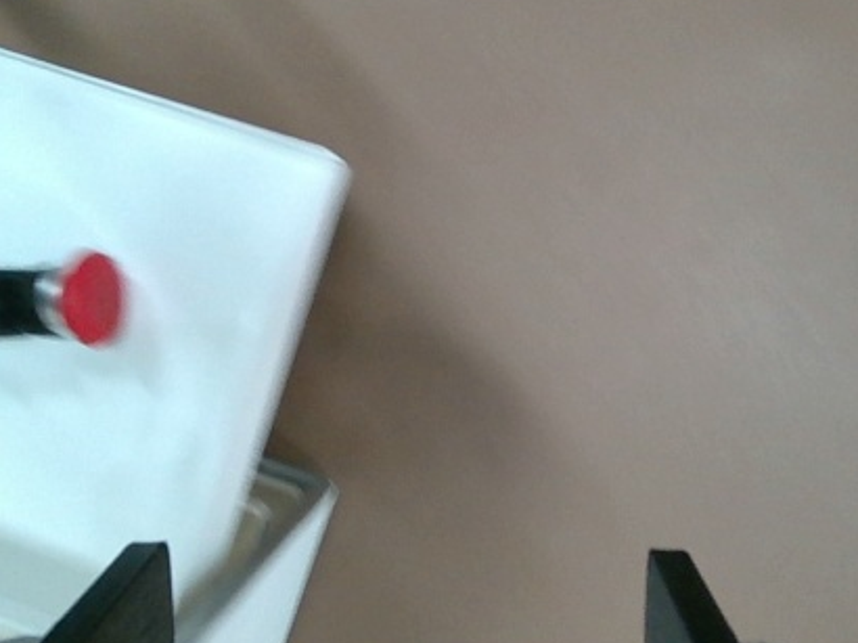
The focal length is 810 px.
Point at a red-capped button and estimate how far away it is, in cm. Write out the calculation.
Position in the image: (91, 302)
Edges: (89, 254), (89, 344)
Apparent size = 344 - 254 = 90 px
Physical size ~ 3.6 cm
Distance = focal length * physical size / apparent size = 810 * 3.6 / 90 = 32.4 cm
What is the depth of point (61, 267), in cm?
31.9
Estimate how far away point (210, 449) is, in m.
0.336
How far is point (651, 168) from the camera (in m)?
0.454
